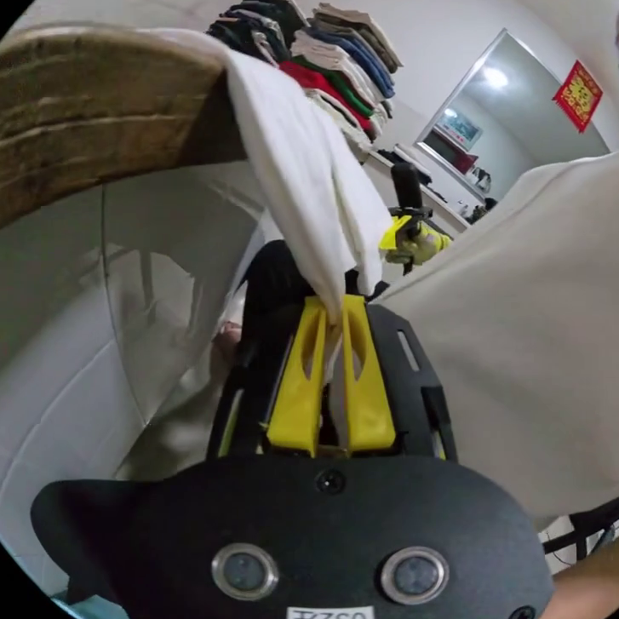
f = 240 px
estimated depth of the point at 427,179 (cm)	122
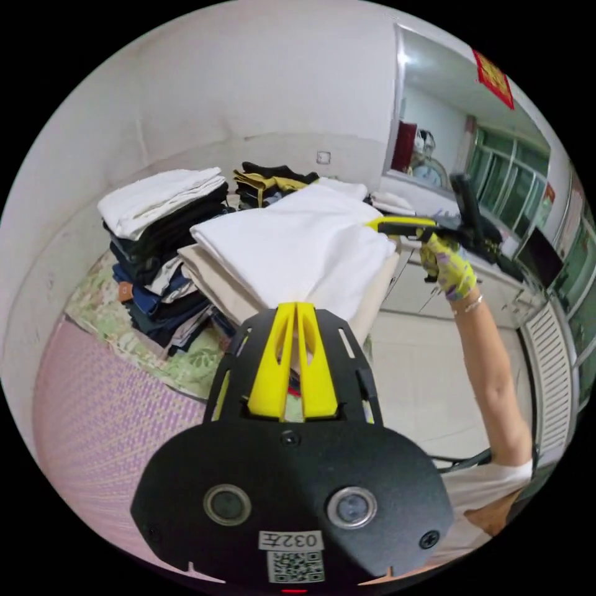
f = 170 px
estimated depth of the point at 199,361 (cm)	35
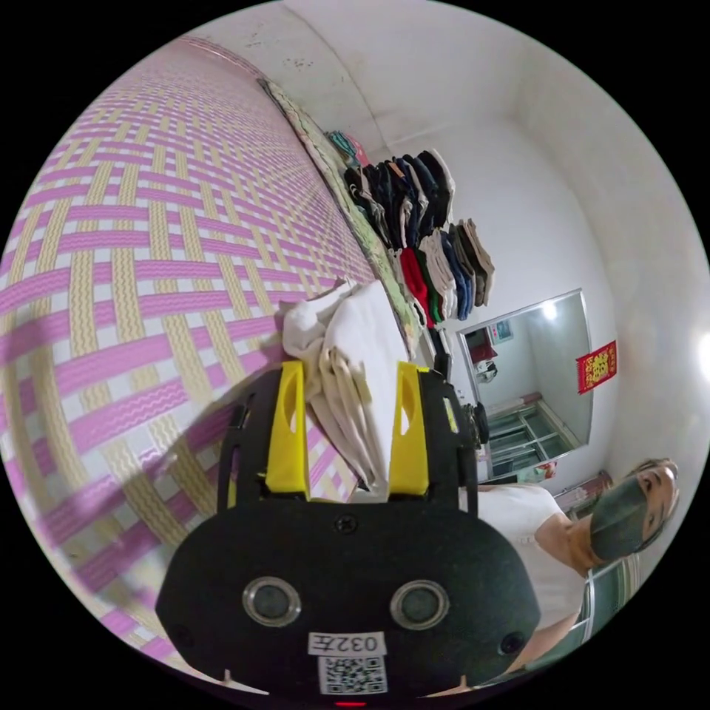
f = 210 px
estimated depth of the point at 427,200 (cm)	68
